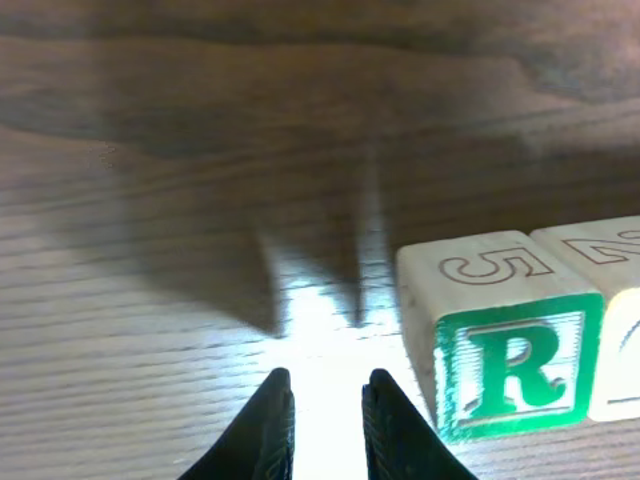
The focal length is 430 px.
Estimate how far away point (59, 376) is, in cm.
10.6
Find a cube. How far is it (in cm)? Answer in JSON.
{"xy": [502, 312], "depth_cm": 7.3}
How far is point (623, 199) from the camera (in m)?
0.099
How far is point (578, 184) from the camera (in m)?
0.097
